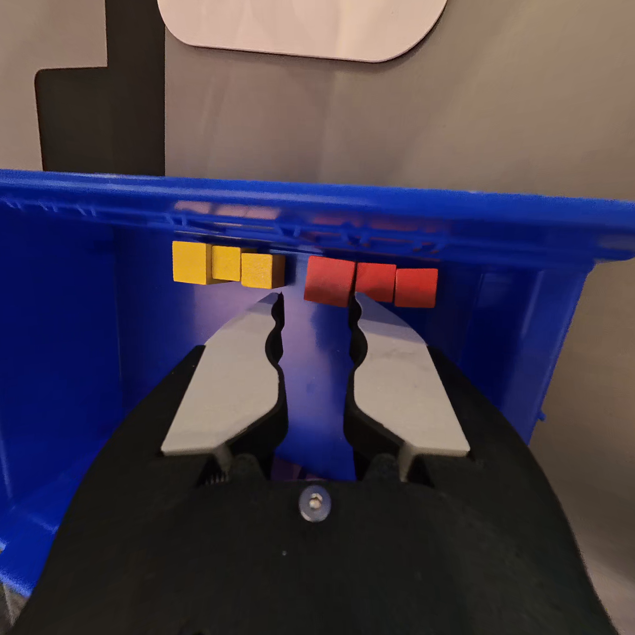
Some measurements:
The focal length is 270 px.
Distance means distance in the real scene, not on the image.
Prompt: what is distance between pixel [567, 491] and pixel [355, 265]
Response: 18.1 cm

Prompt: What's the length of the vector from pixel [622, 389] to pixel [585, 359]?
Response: 2.3 cm

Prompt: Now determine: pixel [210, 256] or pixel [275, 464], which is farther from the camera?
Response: pixel [275, 464]

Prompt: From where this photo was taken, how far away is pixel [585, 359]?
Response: 14.1 cm

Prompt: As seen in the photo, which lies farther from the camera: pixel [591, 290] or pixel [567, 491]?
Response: pixel [567, 491]

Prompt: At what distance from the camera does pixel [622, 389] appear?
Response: 13.9 cm

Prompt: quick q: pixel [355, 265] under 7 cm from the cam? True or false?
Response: false

